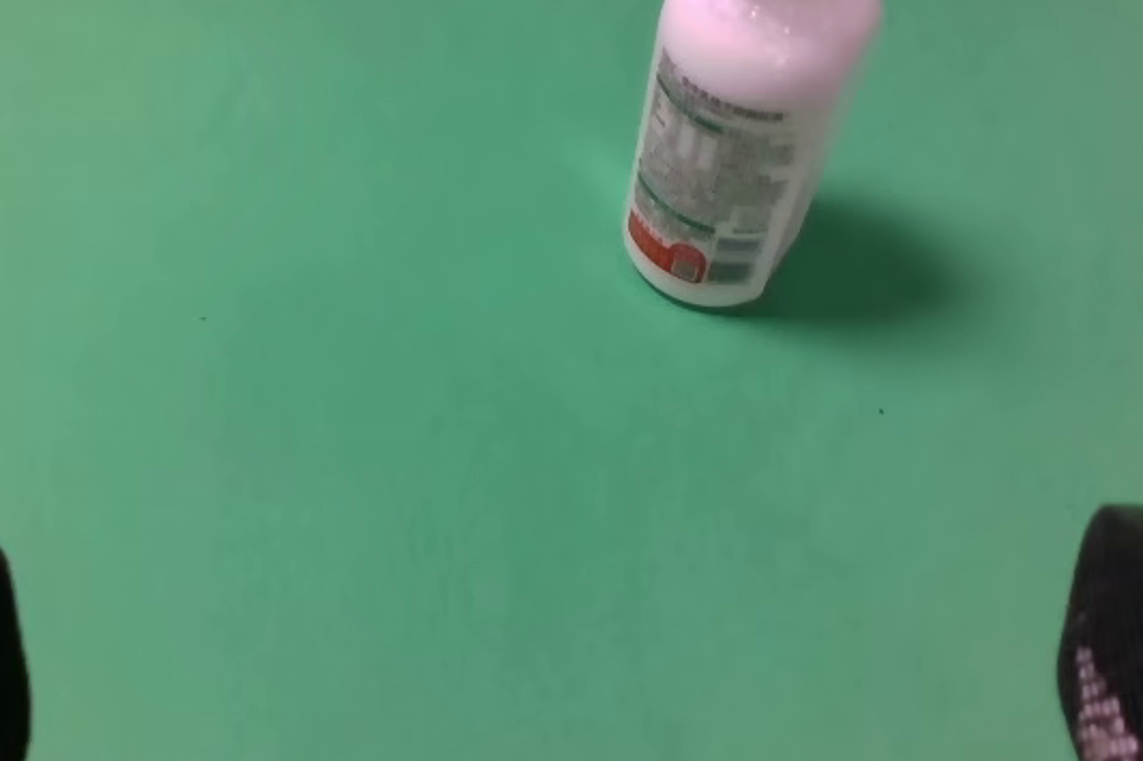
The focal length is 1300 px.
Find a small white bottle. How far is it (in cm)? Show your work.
Location: (773, 1)
Edges: (661, 23), (844, 92)
Size in the image = sqrt((844 - 661)**2 + (92 - 23)**2) = 196 px
Physical size ~ 4.5 cm
Depth = focal length * physical size / size in the image = 1300 * 4.5 / 196 = 29.8 cm
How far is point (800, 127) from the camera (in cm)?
31.1
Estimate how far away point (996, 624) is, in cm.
32.5
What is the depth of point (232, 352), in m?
0.381
